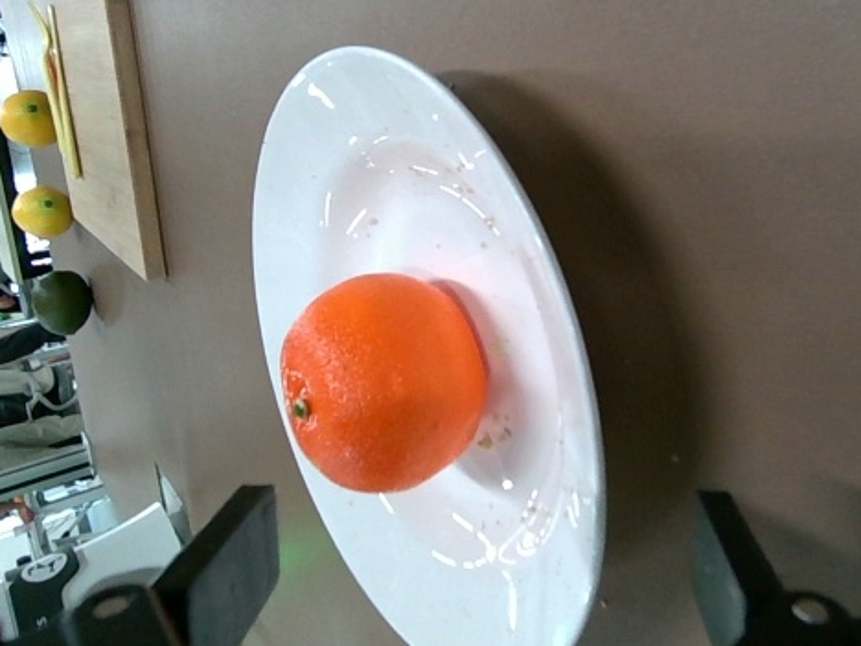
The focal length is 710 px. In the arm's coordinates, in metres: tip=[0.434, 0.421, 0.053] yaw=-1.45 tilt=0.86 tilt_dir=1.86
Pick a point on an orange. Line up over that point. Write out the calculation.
Orange: at (381, 381)
Spot straight below the gripper: (583, 460)
Error right in the picture ~ -0.070 m
Error up in the picture ~ 0.004 m
Picture right, in the arm's axes = (cos(yaw), sin(yaw)) = (cos(-1.45), sin(-1.45)) = (0.121, -0.993)
Picture up, in the arm's axes = (-sin(yaw), cos(yaw)) = (0.993, 0.121)
Move = error right * picture right + error up * picture up = -0.070 * (0.121, -0.993) + 0.004 * (0.993, 0.121) = (-0.004, 0.070) m
Target = tip + move = (0.434, 0.421) + (-0.004, 0.070) = (0.430, 0.491) m
Length of the move = sqrt((-0.004)**2 + 0.070**2) = 0.070 m
Lined up already (within 0.02 m)? 0.070 >= 0.02, so no
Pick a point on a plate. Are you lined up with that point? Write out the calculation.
Plate: at (387, 170)
Spot straight below the gripper: (583, 460)
Error right in the picture ~ -0.119 m
Error up in the picture ~ 0.062 m
Picture right, in the arm's axes = (cos(yaw), sin(yaw)) = (cos(-1.45), sin(-1.45)) = (0.121, -0.993)
Picture up, in the arm's axes = (-sin(yaw), cos(yaw)) = (0.993, 0.121)
Move = error right * picture right + error up * picture up = -0.119 * (0.121, -0.993) + 0.062 * (0.993, 0.121) = (0.047, 0.126) m
Target = tip + move = (0.434, 0.421) + (0.047, 0.126) = (0.481, 0.547) m
Length of the move = sqrt(0.047**2 + 0.126**2) = 0.134 m
Lined up (within 0.02 m)? 0.134 >= 0.02, so no
